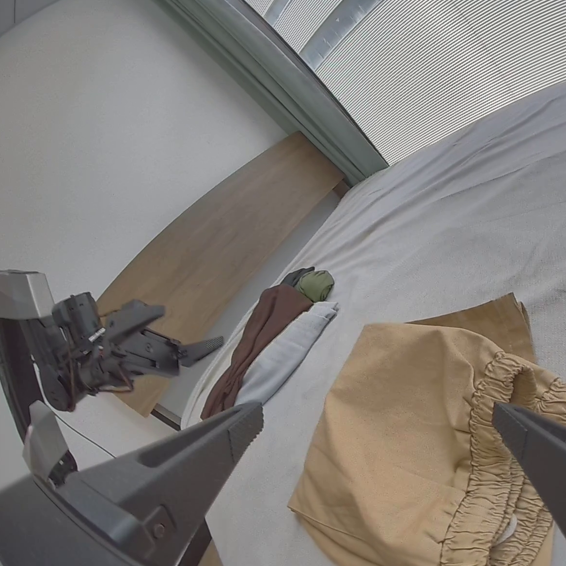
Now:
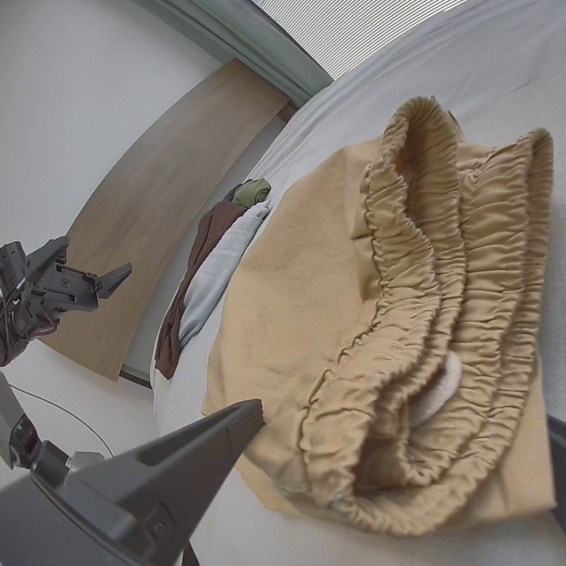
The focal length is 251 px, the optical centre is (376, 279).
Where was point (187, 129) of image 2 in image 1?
[250, 194]
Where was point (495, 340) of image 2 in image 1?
[535, 512]
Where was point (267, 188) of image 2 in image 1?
[331, 283]
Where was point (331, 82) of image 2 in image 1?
[385, 166]
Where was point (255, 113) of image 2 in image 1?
[313, 187]
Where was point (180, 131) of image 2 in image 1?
[243, 195]
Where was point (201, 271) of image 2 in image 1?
[265, 355]
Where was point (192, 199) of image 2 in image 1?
[247, 262]
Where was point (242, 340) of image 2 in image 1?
[352, 470]
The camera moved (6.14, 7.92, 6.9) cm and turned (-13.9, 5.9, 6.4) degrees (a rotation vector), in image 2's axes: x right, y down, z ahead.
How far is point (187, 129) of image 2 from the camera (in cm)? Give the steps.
Same point in image 1: (250, 194)
Lens distortion: too large to triangulate
Depth by eye ≈ 80.7 cm
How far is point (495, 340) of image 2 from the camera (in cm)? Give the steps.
Same point in image 1: (535, 512)
Lens distortion: too large to triangulate
Depth by eye ≈ 7.1 cm
